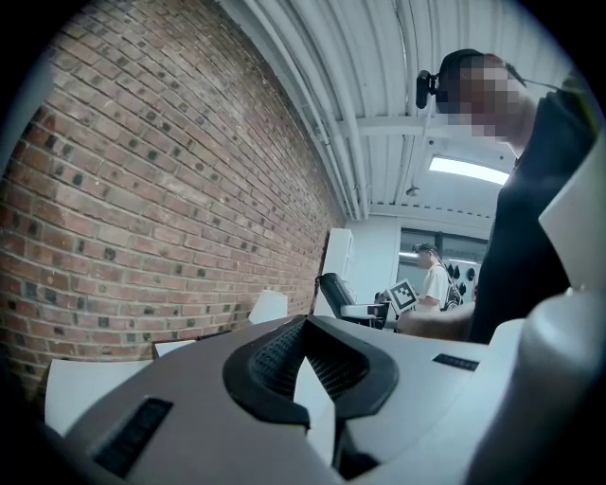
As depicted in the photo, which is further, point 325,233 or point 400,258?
point 400,258

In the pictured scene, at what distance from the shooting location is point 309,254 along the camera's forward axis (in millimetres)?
1542

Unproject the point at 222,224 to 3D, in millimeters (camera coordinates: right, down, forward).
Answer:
(-386, -89, 633)

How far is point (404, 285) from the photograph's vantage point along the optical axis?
0.290m

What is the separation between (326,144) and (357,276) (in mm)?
2234

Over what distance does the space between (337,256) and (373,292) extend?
1281 millimetres

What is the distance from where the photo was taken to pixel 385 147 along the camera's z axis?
156.0 centimetres

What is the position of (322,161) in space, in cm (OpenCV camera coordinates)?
(23.9, -101.1, 163.4)

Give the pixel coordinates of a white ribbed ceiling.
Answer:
(379,57)

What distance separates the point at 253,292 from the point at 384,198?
2966 millimetres

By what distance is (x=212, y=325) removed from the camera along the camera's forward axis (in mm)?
600

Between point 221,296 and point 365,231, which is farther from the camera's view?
point 365,231

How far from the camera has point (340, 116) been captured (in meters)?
1.313

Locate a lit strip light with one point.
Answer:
(465, 169)

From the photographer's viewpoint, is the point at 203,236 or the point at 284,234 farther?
the point at 284,234

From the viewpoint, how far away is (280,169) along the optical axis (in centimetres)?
96.3

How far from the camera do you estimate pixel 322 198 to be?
1.724 metres

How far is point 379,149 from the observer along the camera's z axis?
5.327 feet

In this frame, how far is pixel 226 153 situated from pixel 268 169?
31.3 cm
